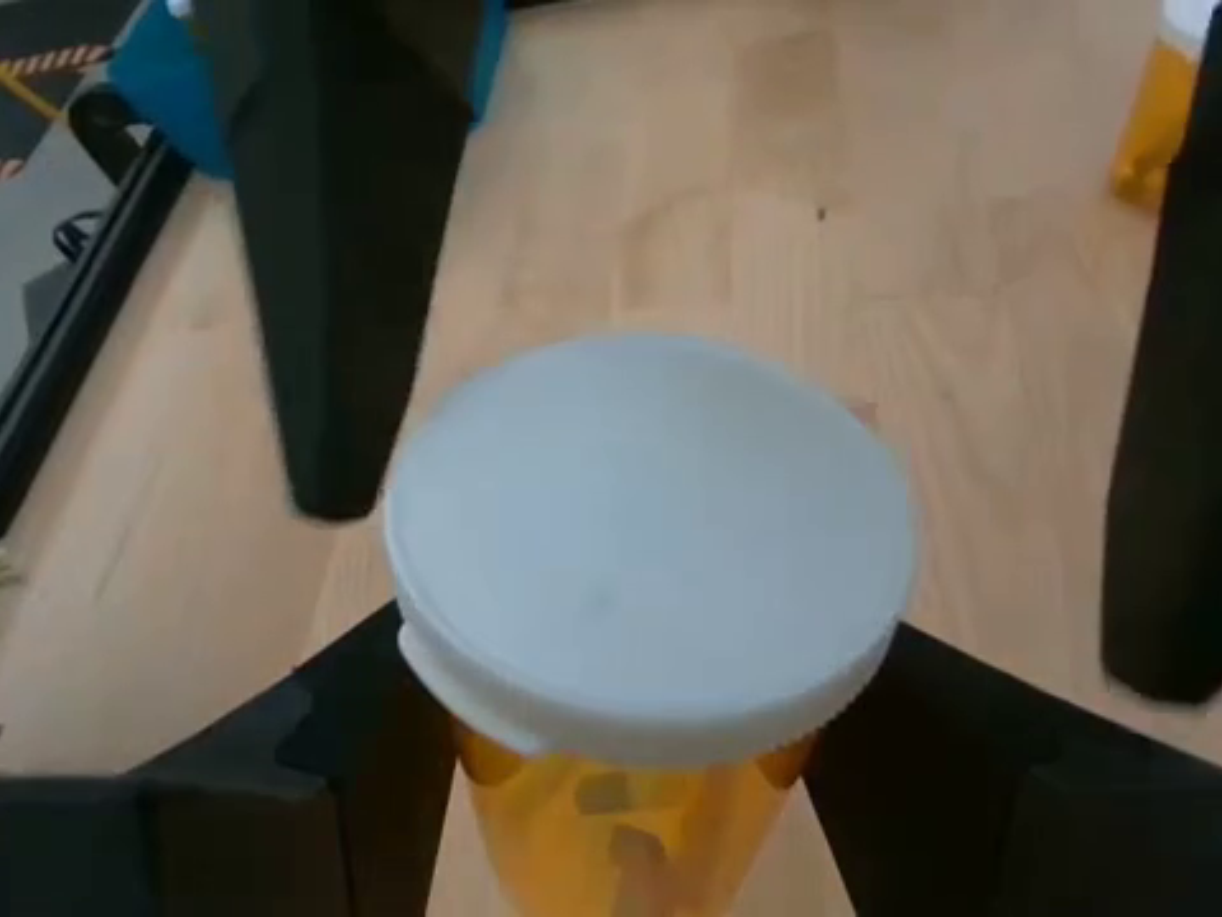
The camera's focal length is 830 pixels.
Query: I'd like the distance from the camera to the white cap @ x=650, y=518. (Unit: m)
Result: 0.069 m.
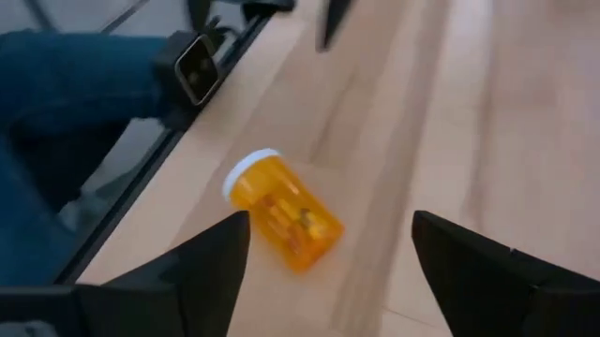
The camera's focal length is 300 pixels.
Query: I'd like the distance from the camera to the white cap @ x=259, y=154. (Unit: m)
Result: 0.182 m.
